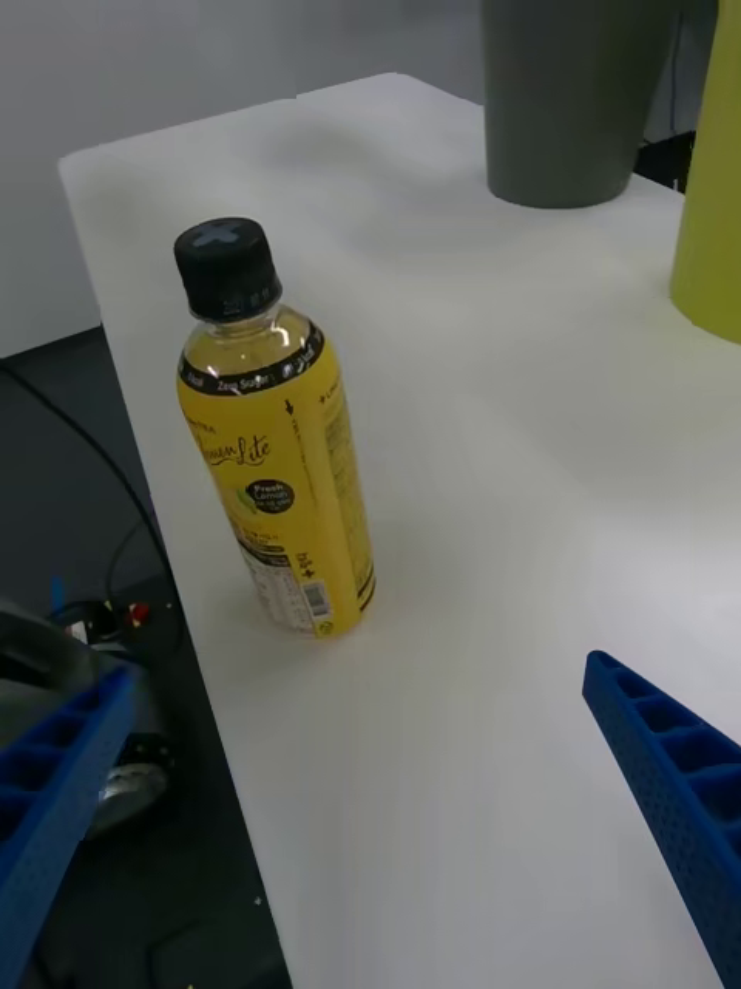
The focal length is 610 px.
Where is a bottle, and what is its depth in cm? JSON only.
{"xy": [278, 450], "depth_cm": 22.2}
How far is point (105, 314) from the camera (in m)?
0.59
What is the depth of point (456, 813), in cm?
25.6
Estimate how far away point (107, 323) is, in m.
0.57
